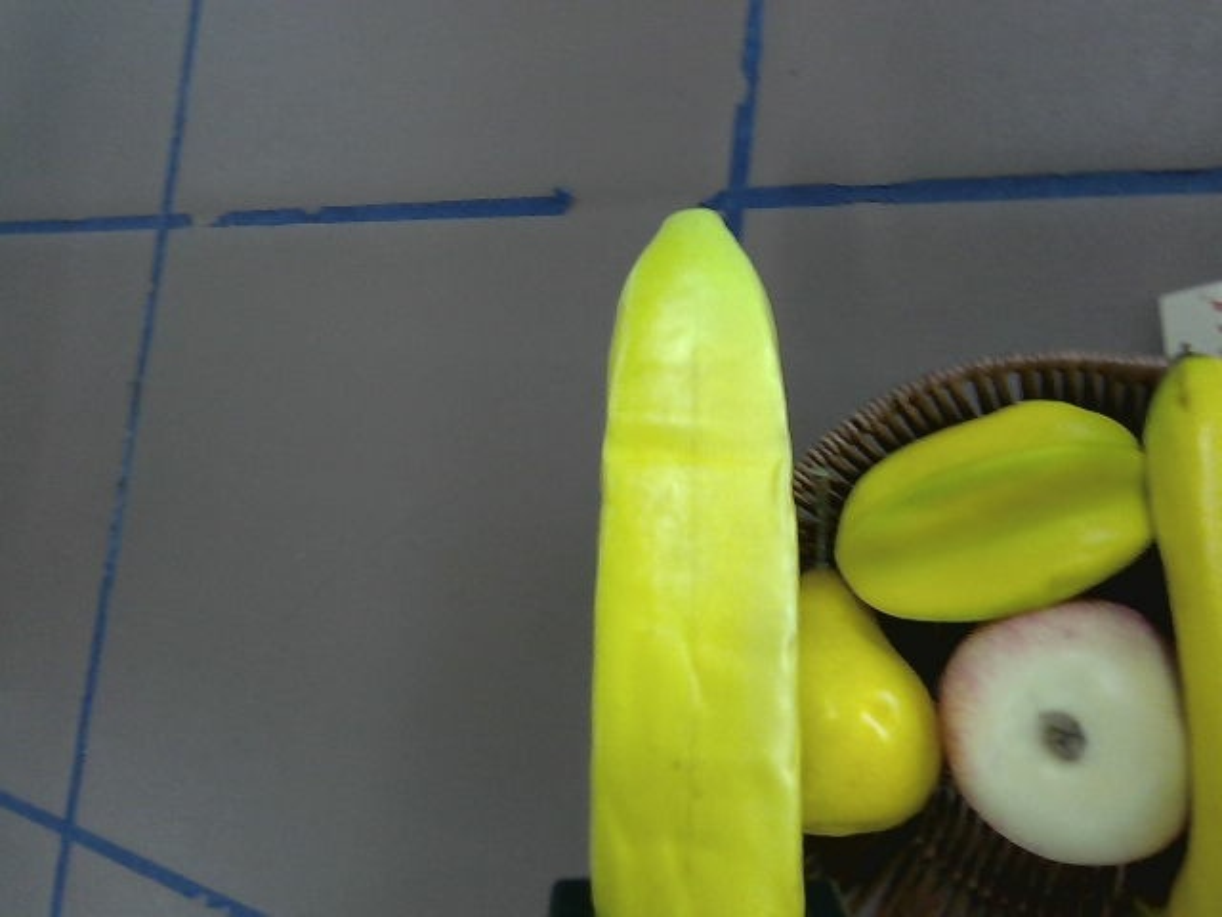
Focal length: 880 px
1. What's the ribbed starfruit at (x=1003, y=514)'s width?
6.4 cm
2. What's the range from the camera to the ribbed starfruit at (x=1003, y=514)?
27.8 cm
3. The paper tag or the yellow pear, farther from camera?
the paper tag
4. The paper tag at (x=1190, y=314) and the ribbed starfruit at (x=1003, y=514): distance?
11.9 cm
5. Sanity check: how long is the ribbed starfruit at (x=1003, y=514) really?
9.7 cm
